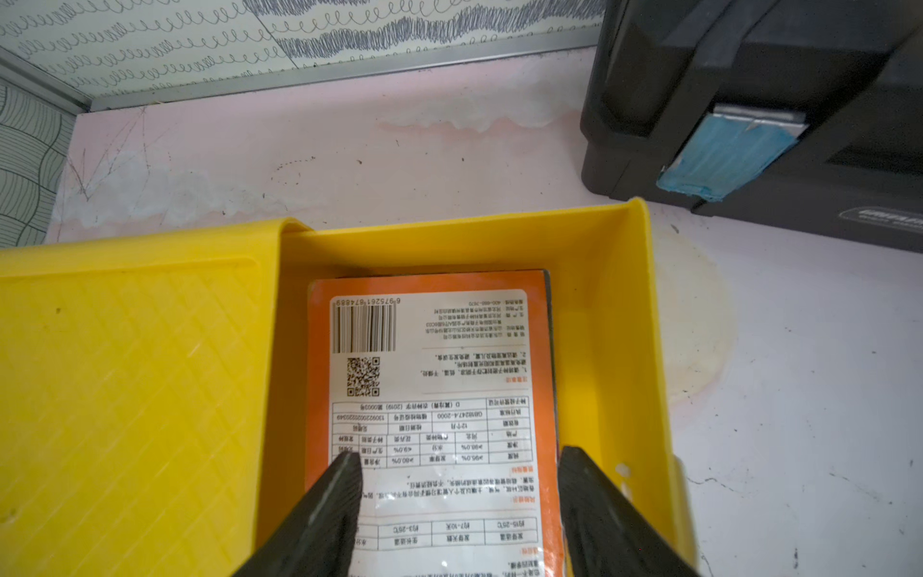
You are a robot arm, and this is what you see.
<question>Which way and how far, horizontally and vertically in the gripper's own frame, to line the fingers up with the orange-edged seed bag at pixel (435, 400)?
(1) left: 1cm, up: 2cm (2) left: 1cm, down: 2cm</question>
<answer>(2)</answer>
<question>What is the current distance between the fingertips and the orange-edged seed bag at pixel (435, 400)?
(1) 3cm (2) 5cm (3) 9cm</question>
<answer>(2)</answer>
